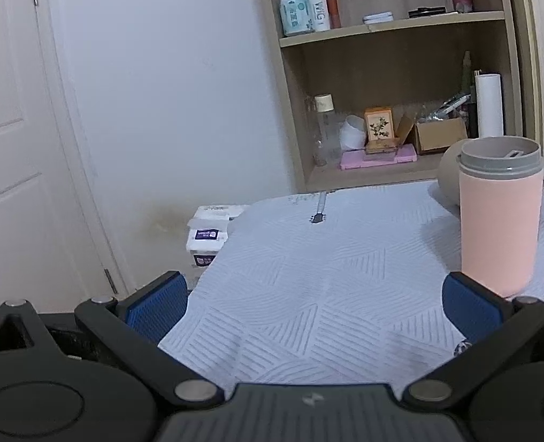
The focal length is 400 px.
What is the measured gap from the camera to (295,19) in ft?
2.345

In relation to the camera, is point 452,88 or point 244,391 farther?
point 452,88

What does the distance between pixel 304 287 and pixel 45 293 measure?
1.098m

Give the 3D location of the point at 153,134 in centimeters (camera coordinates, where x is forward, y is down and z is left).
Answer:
(127.2, -28.1, 39.8)

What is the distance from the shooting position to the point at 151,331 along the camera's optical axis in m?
0.120

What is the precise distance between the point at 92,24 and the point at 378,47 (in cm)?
94.7

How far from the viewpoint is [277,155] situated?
1200mm

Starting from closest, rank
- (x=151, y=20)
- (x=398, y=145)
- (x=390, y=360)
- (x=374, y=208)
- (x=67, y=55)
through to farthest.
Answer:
(x=390, y=360), (x=374, y=208), (x=398, y=145), (x=151, y=20), (x=67, y=55)

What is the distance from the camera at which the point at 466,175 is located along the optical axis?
9.52 inches

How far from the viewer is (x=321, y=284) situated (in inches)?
13.47

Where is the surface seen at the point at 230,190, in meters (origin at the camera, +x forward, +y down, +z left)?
(1.291, -0.099, 0.134)

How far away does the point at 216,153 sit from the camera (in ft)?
4.096

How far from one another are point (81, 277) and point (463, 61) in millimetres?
1379

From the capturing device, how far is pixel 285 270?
37.8 cm

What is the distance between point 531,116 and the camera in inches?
25.17

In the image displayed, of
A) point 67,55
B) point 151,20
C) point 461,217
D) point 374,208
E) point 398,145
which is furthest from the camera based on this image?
point 67,55

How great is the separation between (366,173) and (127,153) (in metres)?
0.868

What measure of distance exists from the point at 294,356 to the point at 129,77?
1.196 metres

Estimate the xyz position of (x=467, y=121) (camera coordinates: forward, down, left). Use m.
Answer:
(0.831, -0.228, -0.453)

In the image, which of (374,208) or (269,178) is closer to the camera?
(374,208)

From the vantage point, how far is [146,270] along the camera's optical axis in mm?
1524

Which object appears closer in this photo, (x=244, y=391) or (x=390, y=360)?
(x=244, y=391)

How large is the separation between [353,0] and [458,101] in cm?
37.2
